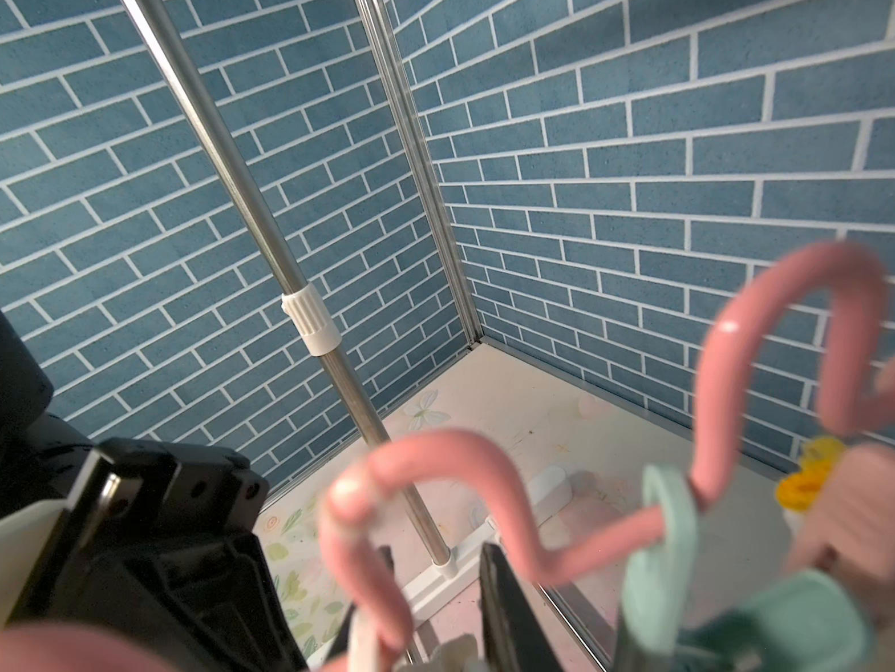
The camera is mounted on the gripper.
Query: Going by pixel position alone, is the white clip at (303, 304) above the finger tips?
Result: Yes.
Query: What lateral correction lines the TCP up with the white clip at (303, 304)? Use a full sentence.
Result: The off-center distance of the white clip at (303, 304) from the gripper centerline is 9.7 centimetres left.
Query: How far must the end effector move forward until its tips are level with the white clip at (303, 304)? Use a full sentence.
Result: The along-axis distance from the fingertips to the white clip at (303, 304) works out to 21.0 centimetres.
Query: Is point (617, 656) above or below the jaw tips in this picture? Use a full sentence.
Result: Point (617, 656) appears below the jaw tips in the picture.
